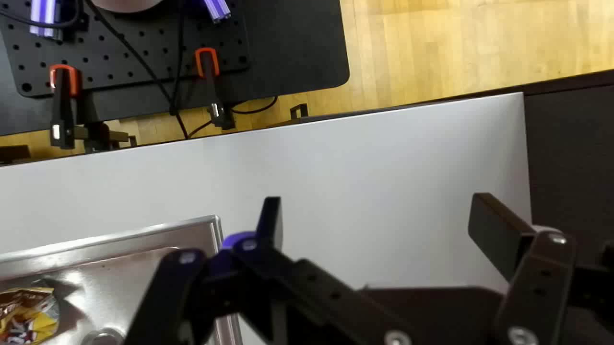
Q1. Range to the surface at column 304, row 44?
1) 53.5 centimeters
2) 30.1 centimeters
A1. 1)

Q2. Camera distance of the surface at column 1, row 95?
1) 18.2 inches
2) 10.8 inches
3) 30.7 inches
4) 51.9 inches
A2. 1)

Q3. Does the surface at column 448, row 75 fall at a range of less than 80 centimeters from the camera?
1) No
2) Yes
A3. 1)

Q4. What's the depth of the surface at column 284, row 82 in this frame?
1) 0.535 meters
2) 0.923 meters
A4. 1)

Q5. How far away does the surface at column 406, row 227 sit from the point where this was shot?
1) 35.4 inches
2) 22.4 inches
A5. 2)

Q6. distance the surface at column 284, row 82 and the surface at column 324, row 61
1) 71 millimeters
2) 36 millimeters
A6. 1)

